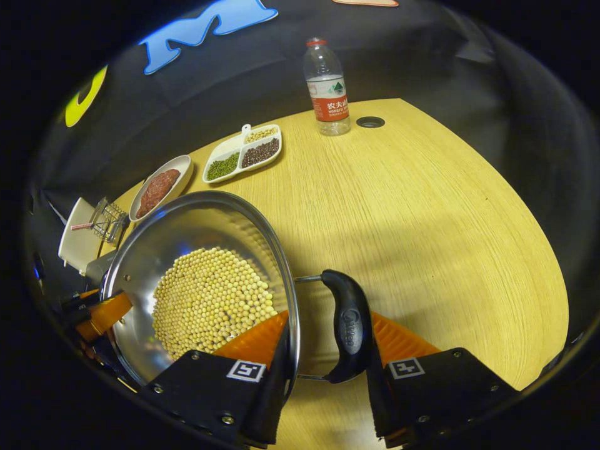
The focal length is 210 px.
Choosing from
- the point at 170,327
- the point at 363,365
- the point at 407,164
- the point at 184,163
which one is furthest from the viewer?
the point at 184,163

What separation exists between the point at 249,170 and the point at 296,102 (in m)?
0.258

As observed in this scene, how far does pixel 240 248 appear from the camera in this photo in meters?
0.197

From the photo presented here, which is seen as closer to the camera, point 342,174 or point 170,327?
point 170,327

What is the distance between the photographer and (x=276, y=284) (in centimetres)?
16.4

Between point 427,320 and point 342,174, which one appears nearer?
point 427,320

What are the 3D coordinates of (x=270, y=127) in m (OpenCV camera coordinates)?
(-0.068, -0.237, 0.384)

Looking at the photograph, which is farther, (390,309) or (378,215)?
(378,215)

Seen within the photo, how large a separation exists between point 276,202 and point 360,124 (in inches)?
9.34

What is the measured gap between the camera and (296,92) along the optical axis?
37.3 cm

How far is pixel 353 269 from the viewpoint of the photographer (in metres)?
0.174

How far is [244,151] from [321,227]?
0.246m

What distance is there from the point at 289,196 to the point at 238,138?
0.838 feet

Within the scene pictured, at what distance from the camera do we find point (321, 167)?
27.2cm

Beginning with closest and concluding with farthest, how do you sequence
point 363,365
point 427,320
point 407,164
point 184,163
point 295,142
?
point 363,365, point 427,320, point 407,164, point 295,142, point 184,163

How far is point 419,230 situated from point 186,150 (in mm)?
596

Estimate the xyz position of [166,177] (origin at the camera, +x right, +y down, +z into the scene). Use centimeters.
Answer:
(-31.9, -12.6, 38.6)

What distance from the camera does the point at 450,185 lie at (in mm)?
193

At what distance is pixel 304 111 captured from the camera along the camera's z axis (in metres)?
0.425

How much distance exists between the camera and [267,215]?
24.8 cm

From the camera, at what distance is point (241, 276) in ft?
0.614

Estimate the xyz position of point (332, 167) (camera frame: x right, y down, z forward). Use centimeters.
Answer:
(4.4, -9.0, 26.5)

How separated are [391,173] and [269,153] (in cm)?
19.7
